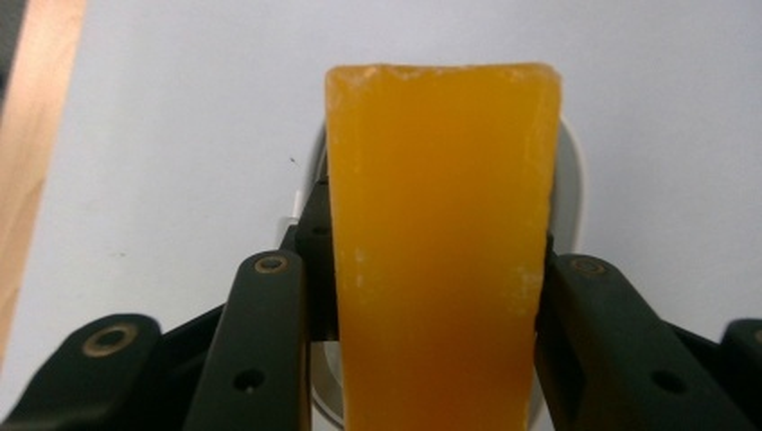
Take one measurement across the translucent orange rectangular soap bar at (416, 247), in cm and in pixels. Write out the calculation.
True size ~ 3.9 cm
Opposite edges: (335, 247), (543, 247)
Apparent size = 543 - 335 = 208 px
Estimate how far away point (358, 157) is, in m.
0.067
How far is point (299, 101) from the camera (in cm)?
18.5
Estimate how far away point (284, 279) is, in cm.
7.4
